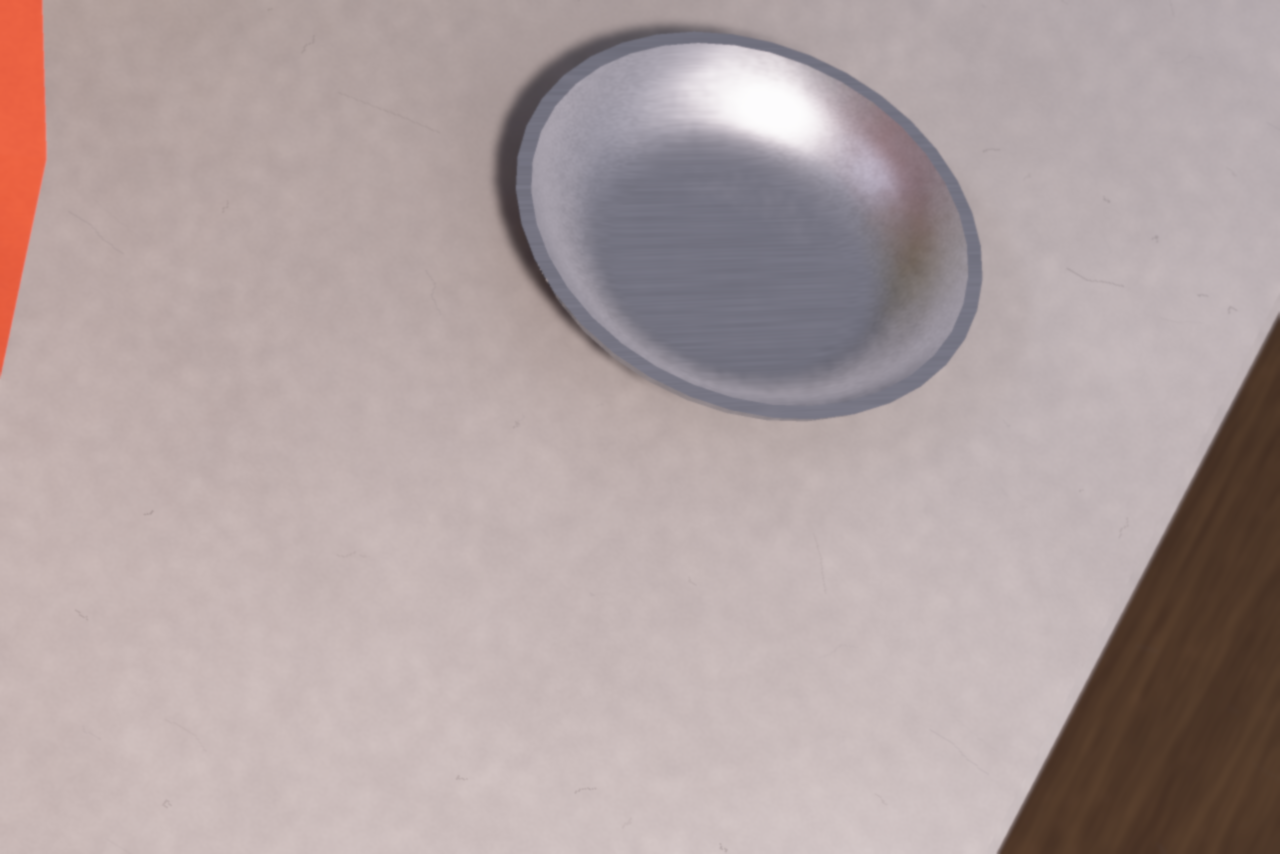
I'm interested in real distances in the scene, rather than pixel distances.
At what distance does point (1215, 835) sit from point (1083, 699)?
98 millimetres

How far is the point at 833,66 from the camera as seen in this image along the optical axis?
2.273 feet

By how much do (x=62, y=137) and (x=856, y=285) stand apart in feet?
0.519

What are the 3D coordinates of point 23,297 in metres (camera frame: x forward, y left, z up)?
(0.631, 0.113, 0.024)

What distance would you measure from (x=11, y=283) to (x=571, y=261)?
0.918ft

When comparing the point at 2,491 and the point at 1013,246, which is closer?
the point at 2,491

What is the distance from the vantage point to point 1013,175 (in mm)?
717

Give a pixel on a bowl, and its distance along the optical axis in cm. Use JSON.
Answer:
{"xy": [748, 226], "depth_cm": 68.3}

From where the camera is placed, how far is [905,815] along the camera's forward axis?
2.027 ft

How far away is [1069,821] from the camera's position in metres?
1.761

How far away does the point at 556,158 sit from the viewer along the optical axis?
668 mm

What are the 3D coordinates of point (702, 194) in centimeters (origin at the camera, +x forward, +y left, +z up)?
(68.5, -1.2, 4.6)

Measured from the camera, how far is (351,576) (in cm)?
61.5

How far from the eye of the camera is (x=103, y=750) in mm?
581

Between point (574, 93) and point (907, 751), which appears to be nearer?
point (907, 751)

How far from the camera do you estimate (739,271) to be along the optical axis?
0.676 m

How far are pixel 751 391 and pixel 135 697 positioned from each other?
138 millimetres
